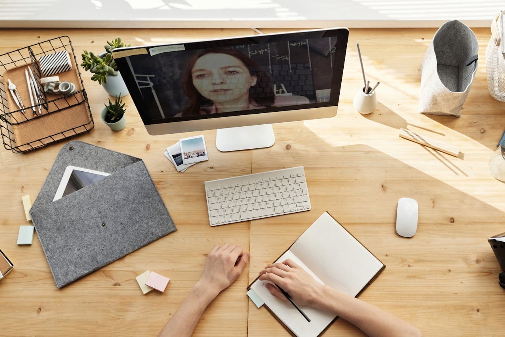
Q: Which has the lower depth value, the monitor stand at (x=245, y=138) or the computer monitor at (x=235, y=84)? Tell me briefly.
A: the computer monitor
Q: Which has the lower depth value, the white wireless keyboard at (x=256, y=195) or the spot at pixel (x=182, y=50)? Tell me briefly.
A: the spot at pixel (x=182, y=50)
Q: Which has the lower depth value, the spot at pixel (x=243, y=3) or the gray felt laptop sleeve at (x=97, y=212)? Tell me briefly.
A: the gray felt laptop sleeve at (x=97, y=212)
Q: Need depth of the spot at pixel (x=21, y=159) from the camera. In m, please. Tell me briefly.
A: Around 1.40 m.
